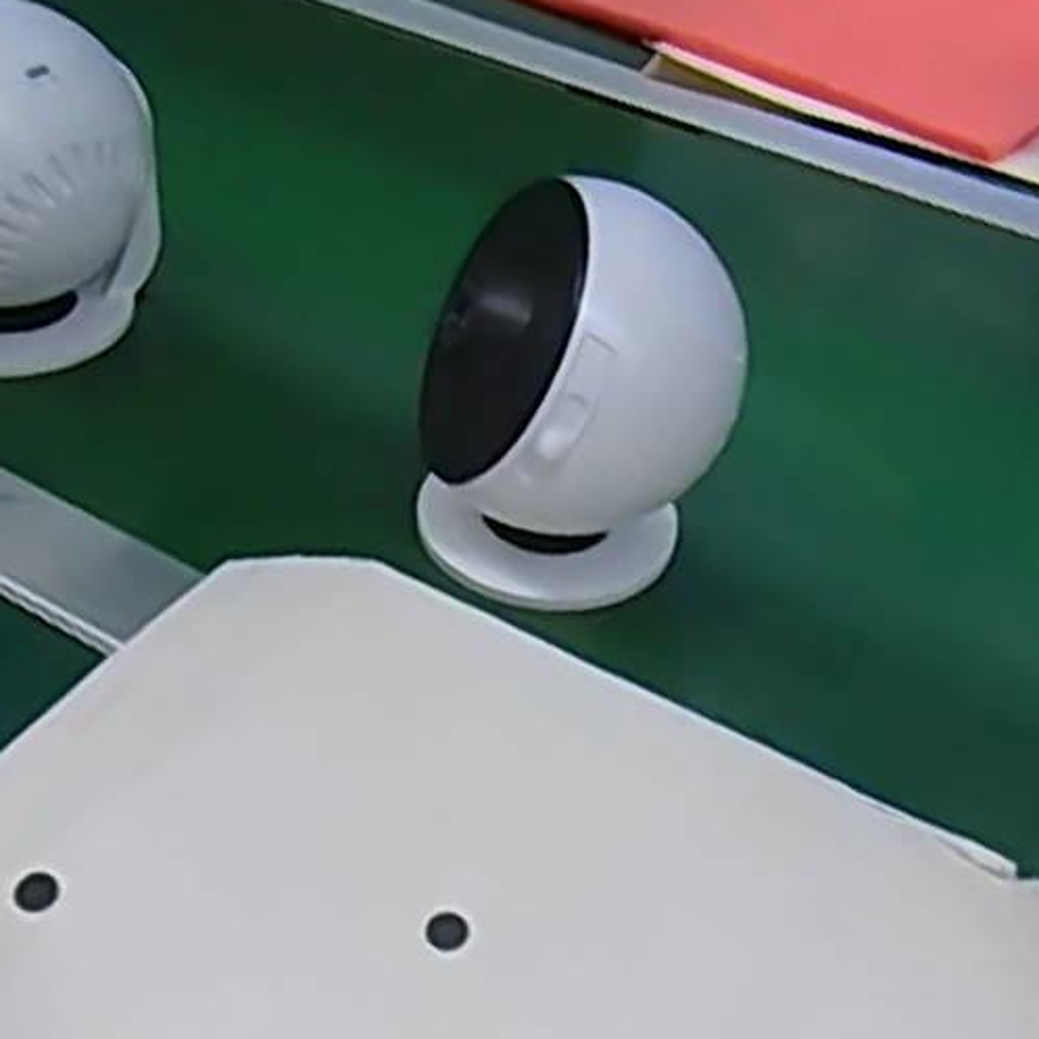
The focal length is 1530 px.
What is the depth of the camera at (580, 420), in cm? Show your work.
Edges: (580, 174), (580, 611)
Physical size: about 13.5 cm
Size in the image = 611 - 174 = 437 px
Depth = focal length * physical size / size in the image = 1530 * 13.5 / 437 = 47.3 cm
